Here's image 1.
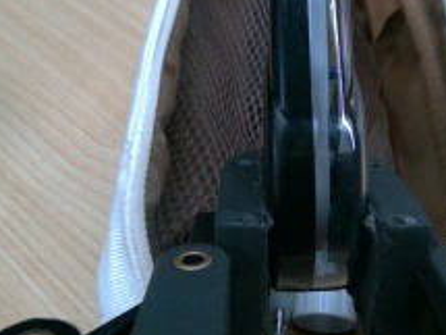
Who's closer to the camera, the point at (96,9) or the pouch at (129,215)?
the pouch at (129,215)
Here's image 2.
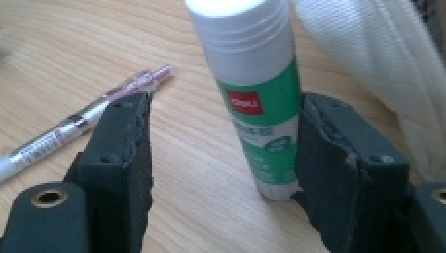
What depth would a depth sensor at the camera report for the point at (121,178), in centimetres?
about 7.1 cm
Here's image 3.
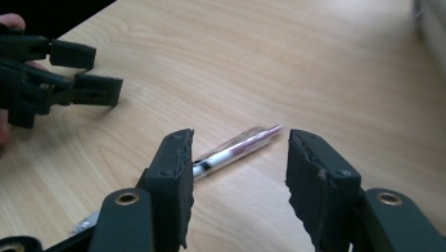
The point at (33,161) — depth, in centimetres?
about 22.2 cm
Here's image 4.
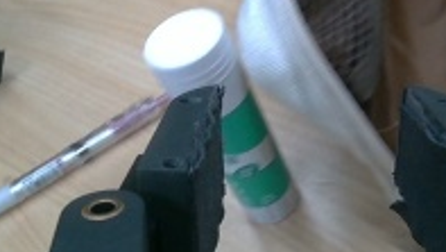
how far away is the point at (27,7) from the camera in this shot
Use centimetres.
about 41.3 cm
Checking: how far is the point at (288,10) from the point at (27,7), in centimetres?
about 33.3 cm
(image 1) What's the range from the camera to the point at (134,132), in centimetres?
about 11.3 cm
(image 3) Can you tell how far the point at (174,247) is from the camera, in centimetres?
about 7.5 cm
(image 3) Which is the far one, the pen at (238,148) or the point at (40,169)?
the point at (40,169)
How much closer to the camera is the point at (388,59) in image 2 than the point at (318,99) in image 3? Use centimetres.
9.7 cm
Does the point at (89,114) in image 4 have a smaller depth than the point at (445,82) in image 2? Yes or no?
no
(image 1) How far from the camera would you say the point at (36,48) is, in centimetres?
about 33.0 cm
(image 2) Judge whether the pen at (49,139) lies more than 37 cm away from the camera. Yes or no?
no
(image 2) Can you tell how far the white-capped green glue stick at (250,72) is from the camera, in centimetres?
about 11.4 cm
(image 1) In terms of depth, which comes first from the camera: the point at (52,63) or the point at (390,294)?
the point at (390,294)
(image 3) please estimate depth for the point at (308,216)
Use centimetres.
about 8.2 cm
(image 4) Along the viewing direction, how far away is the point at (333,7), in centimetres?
about 16.1 cm
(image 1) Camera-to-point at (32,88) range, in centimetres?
about 30.6 cm
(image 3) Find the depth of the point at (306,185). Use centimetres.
about 8.4 cm
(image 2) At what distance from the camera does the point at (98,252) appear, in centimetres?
about 7.5 cm
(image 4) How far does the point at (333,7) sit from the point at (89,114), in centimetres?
about 18.2 cm
